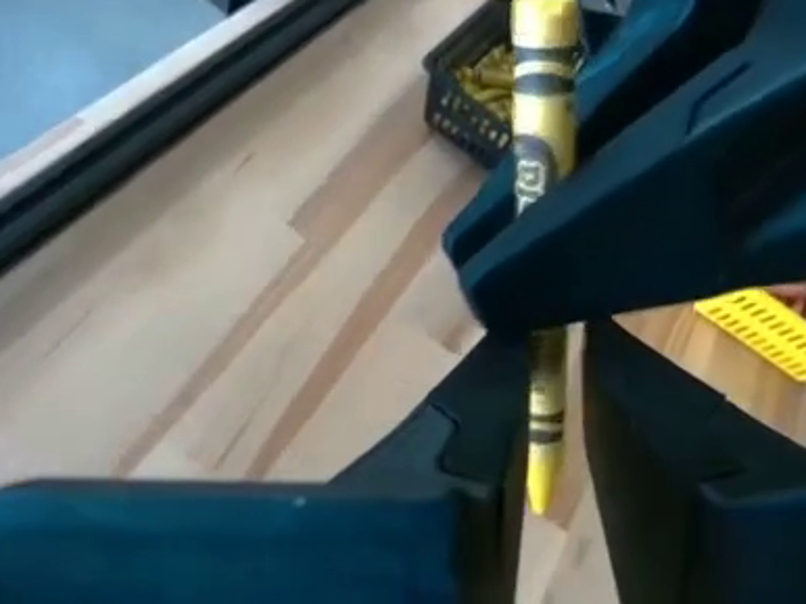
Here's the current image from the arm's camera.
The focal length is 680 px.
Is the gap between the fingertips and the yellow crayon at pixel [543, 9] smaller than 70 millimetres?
yes

